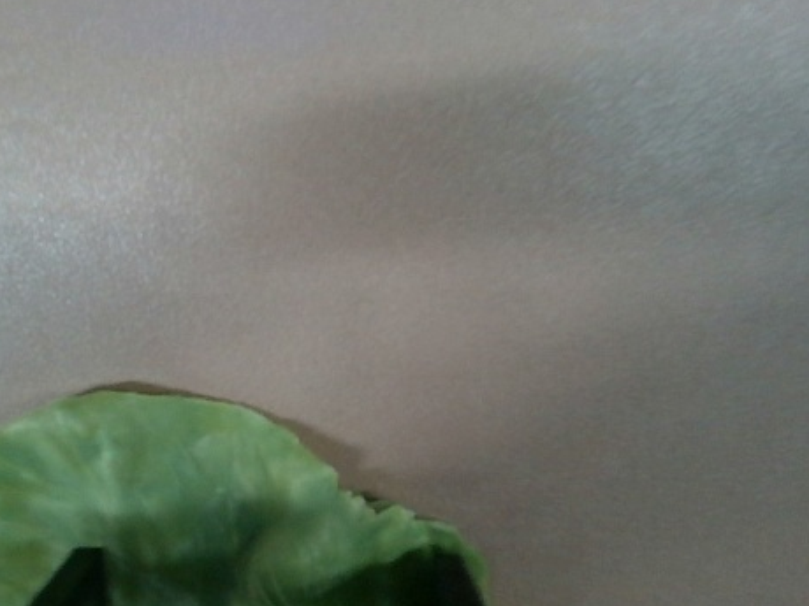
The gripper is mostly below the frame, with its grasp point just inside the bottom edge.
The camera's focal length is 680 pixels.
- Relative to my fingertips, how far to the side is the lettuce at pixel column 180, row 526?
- My estimate is 0.6 in left.
